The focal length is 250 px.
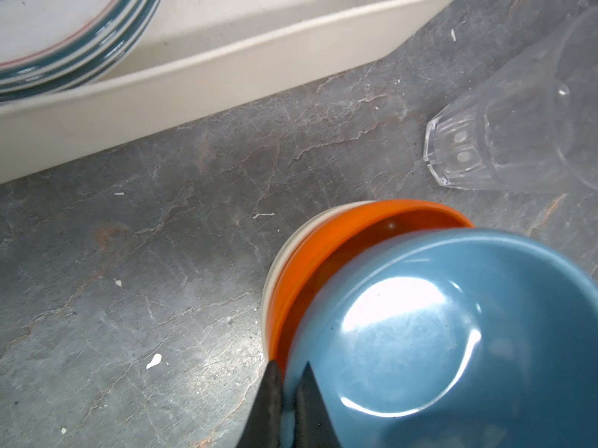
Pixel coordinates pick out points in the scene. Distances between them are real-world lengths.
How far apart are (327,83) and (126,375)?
23.3 cm

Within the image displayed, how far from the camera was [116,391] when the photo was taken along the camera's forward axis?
157 mm

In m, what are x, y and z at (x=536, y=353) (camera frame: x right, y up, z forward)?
(0.096, -0.049, 0.105)

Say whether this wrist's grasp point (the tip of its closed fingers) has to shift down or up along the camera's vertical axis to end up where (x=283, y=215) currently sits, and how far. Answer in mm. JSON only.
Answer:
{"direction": "up", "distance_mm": 58}

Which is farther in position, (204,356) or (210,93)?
(204,356)

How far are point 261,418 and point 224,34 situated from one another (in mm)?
194

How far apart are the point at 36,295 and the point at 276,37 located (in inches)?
7.51

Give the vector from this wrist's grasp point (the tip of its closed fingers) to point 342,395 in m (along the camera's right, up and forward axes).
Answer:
(0.024, -0.020, 0.020)

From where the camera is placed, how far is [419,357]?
11.8cm

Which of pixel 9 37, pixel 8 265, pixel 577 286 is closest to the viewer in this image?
pixel 577 286

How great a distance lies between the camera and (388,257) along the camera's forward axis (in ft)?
0.246

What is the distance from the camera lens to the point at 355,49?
0.476ft

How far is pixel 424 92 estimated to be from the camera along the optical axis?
20.7 cm

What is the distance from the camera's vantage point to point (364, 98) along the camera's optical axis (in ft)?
0.636

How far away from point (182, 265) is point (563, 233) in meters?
0.341

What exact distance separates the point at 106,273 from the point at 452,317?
196 millimetres

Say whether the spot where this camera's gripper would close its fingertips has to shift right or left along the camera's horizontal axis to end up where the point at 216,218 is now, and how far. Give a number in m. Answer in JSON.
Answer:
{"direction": "left", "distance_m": 0.052}

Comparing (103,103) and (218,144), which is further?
(218,144)

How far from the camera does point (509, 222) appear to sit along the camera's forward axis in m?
0.234

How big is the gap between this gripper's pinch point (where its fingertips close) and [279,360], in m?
0.006

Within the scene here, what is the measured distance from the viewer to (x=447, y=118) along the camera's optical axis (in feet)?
0.639

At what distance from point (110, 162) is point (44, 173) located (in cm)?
3.6

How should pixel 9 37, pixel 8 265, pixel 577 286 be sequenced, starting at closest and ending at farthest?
pixel 577 286 < pixel 9 37 < pixel 8 265

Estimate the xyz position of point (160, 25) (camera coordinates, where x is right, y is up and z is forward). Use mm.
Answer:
(-86, 114, 153)

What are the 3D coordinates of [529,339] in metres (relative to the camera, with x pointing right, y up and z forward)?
(0.094, -0.045, 0.106)

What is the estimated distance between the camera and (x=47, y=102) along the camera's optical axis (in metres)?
0.080

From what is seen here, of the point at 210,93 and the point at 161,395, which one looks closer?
the point at 210,93
